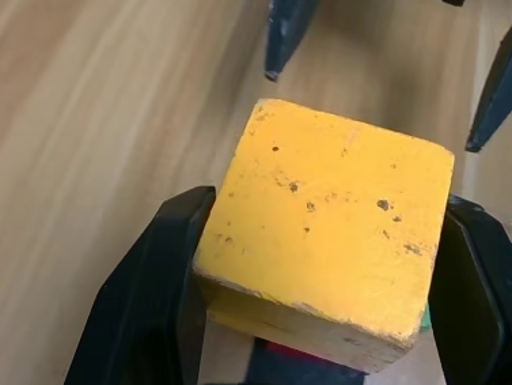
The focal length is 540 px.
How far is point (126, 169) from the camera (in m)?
0.255
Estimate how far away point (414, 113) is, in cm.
29.0
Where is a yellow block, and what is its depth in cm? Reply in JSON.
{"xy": [315, 257], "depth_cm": 9.0}
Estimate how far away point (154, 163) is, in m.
0.258
